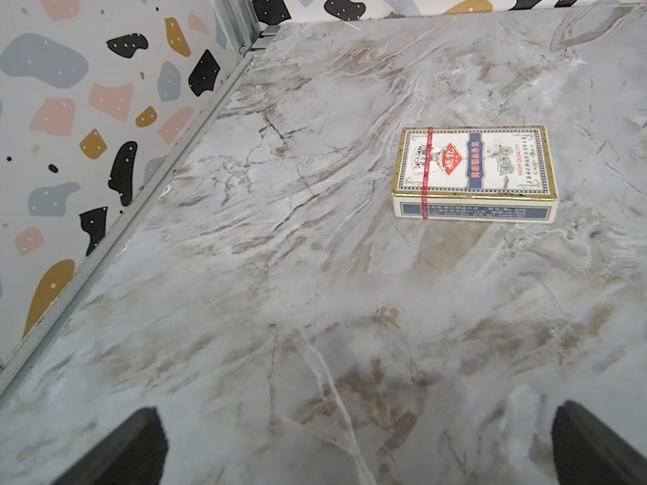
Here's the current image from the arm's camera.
Q: Estimate the small printed card pack at (473,172)'s real width, not how big it looks in the image. Tell me briefly.
A: It's about 58 mm across.
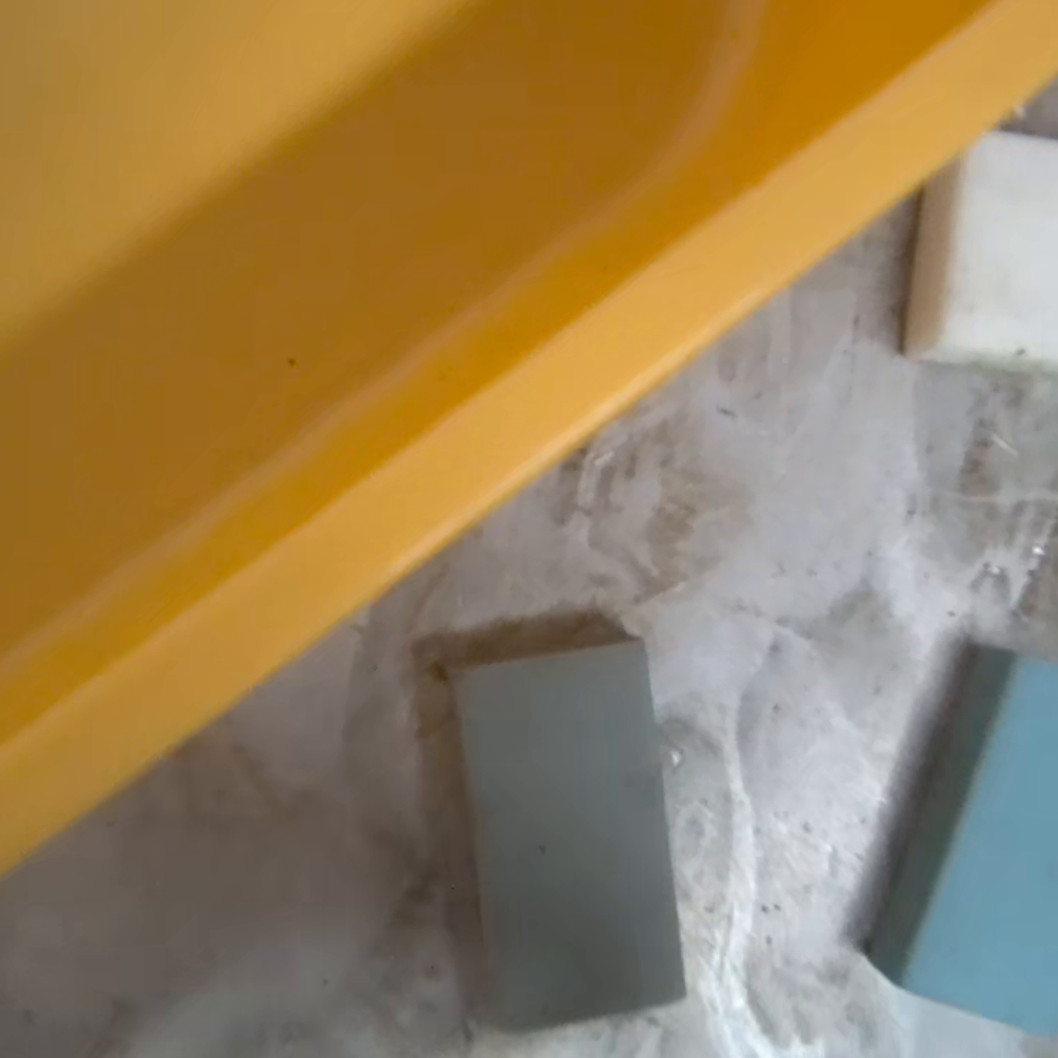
Q: Estimate the grey eraser at (566,828)'s real width, not how big it looks in the image. Tell me briefly.
A: It's about 24 mm across.
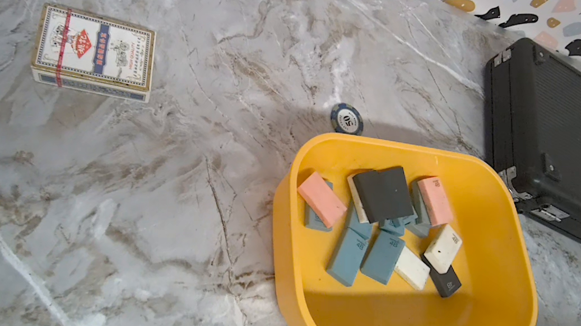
Q: Estimate the printed card pack at (94,50)'s real width, not how big it looks in the image. Tell me briefly.
A: It's about 62 mm across.
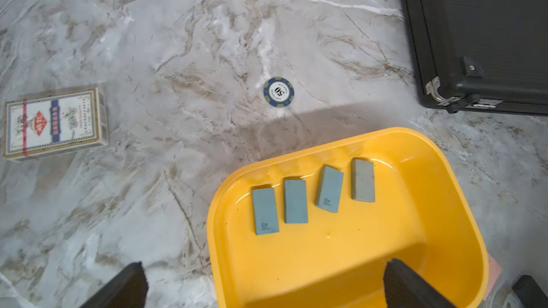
Q: Estimate the card pack at (55,123)'s real width, not how big it looks in the image. Tell me briefly.
A: It's about 61 mm across.
